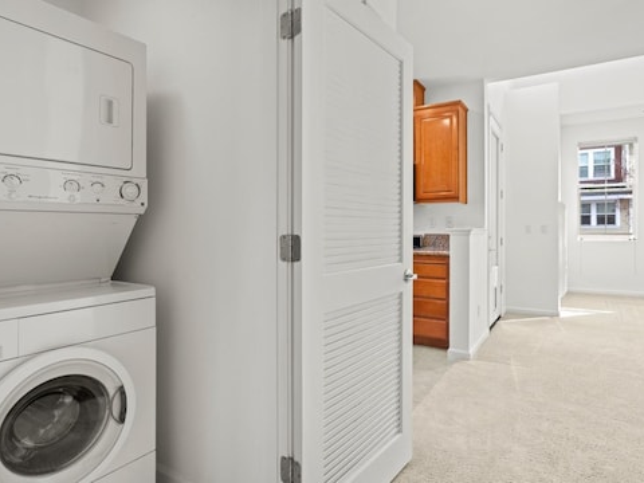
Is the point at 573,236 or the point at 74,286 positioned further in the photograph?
the point at 573,236

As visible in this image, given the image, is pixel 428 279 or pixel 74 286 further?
pixel 428 279

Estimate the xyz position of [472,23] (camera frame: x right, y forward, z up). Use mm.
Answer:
(1128, 3129, 1624)

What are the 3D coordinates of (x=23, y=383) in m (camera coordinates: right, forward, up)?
(-0.86, 1.30, -0.41)

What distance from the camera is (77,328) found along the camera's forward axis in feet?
4.66

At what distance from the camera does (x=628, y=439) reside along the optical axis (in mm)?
2088

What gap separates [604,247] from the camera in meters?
6.57

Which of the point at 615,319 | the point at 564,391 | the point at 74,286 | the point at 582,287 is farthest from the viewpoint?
the point at 582,287

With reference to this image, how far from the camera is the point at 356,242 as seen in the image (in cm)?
162

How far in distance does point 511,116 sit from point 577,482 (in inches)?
182

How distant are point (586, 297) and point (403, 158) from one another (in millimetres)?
5945

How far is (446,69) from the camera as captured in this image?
3.98 meters

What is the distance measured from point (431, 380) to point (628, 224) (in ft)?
18.1

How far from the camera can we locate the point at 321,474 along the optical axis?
142cm

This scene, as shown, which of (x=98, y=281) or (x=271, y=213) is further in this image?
(x=98, y=281)

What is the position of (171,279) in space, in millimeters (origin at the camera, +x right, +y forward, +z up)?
(-599, 1756, -153)

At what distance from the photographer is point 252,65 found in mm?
1468

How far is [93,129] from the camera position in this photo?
1.54 meters

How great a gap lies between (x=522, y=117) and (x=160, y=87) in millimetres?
4782

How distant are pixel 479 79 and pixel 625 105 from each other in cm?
334

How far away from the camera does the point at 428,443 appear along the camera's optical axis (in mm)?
2114

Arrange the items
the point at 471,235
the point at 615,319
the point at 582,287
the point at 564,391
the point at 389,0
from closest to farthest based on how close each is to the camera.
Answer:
the point at 389,0 → the point at 564,391 → the point at 471,235 → the point at 615,319 → the point at 582,287

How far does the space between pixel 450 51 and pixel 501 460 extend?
3.13 meters
